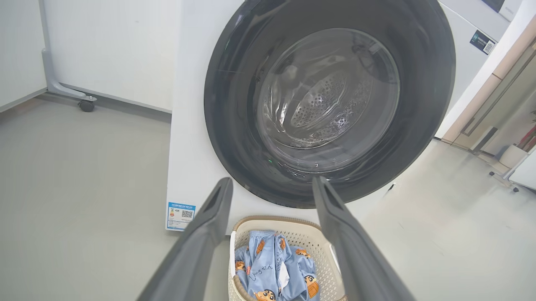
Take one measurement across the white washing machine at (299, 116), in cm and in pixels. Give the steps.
Real size ≈ 53.8 cm
Endpoints: (172, 116), (442, 116)
Size in the image = 442 − 172 = 270 px
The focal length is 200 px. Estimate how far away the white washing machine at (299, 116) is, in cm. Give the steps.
Depth = focal length × real size ÷ size in the image = 200 × 53.8 ÷ 270 = 39.9 cm
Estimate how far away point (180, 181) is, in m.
0.46
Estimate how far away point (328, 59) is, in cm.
38.9
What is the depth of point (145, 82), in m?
0.87
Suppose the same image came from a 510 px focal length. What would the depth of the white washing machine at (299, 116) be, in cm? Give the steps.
Depth = focal length × real size ÷ size in the image = 510 × 53.8 ÷ 270 = 101.6 cm
